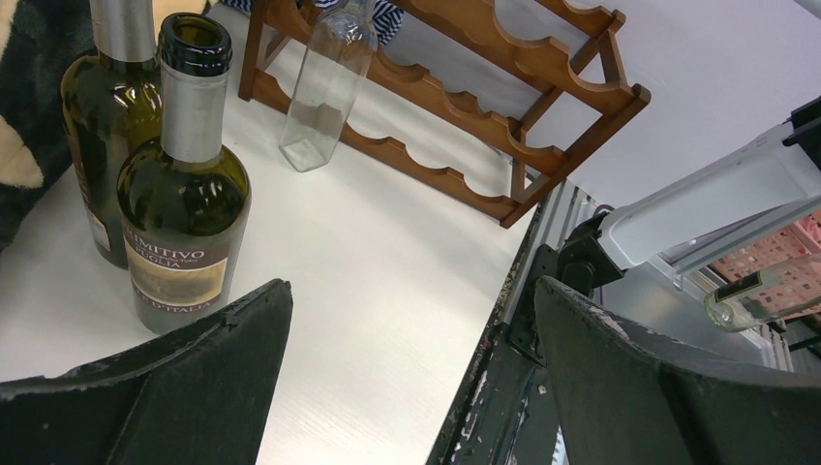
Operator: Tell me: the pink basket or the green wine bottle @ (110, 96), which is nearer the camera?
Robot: green wine bottle
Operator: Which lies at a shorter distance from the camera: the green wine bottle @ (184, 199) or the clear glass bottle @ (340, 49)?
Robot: green wine bottle
